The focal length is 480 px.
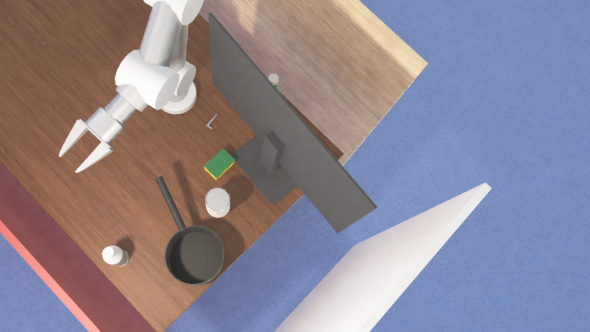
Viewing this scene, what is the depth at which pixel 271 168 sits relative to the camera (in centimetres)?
148.1

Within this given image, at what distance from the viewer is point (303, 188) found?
4.722ft

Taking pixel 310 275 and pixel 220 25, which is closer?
pixel 220 25

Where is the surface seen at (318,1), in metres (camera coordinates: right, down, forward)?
(0.066, -0.465, 1.357)

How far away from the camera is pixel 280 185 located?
156.8 cm

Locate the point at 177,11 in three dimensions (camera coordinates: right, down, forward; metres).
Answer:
(-0.284, -0.372, 1.153)

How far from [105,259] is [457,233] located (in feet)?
5.771

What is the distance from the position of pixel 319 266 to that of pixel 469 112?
3.935ft

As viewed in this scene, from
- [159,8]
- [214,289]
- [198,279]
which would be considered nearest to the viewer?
[159,8]

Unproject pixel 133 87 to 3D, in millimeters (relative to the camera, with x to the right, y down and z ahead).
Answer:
(-386, -188, 1143)

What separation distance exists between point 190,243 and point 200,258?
59 mm

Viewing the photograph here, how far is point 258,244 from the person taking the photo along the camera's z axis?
2292mm

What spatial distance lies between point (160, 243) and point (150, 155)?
0.288 metres

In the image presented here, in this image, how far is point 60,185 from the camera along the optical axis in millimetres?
1480

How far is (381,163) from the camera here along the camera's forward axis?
8.192 ft

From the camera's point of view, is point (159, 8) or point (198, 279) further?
point (198, 279)

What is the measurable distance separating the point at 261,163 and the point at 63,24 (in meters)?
0.834

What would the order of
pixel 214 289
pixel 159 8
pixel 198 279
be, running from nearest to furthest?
pixel 159 8 < pixel 198 279 < pixel 214 289

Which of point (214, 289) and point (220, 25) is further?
point (214, 289)

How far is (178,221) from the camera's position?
1.402m

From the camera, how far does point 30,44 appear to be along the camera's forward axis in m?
1.594

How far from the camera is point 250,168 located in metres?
1.569

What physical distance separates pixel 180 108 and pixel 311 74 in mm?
472
